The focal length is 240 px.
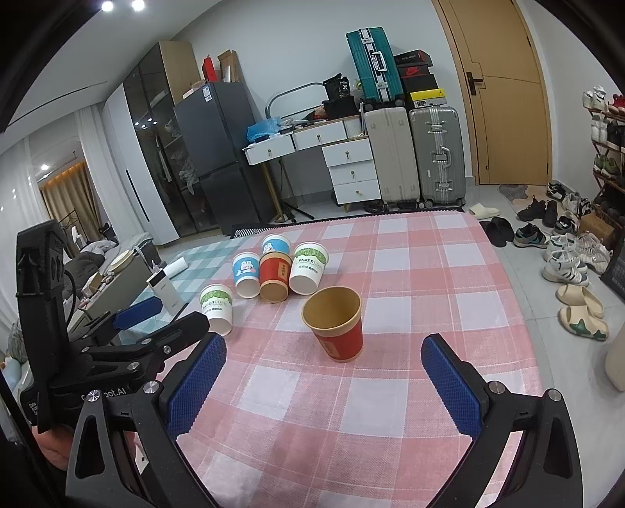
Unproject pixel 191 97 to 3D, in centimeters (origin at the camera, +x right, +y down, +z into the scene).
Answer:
(-113.2, -149.5, 146.0)

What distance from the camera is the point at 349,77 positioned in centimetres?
155.1

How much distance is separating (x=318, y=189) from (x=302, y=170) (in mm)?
246

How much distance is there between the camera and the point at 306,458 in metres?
0.21

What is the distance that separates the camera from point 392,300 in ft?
1.25

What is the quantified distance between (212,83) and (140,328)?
6.318 ft

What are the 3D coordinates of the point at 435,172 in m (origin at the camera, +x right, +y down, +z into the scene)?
(0.803, -0.679, 1.466)

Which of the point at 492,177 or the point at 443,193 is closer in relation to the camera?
the point at 443,193

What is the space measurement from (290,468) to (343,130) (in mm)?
1784

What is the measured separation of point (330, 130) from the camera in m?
1.51

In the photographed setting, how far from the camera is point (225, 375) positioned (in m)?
0.33

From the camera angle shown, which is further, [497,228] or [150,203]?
[150,203]

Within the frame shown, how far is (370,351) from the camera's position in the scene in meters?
0.31

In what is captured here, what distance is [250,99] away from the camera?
1.85m

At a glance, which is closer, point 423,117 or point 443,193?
point 423,117

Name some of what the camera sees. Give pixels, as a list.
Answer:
- red cup (335, 324)

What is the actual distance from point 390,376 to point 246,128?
2254 millimetres

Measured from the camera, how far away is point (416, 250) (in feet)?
1.56
